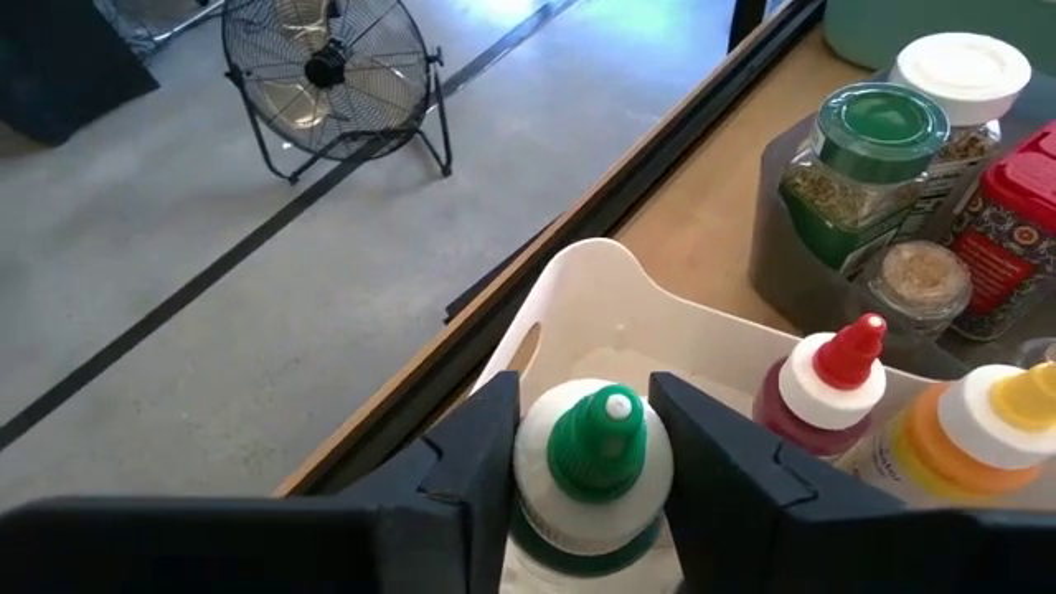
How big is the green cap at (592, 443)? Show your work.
True size ≈ 1.4 cm
Opposite edges: (548, 443), (644, 443)
Size in the image = 644 − 548 = 96 px
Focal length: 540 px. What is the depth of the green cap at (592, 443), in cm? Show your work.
Depth = focal length × true size ÷ size in the image = 540 × 1.4 ÷ 96 = 7.9 cm
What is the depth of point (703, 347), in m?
0.20
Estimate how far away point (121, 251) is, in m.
1.42
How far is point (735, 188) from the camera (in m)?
0.30
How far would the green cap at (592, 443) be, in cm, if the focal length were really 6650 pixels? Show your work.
Depth = focal length × true size ÷ size in the image = 6650 × 1.4 ÷ 96 = 97.0 cm
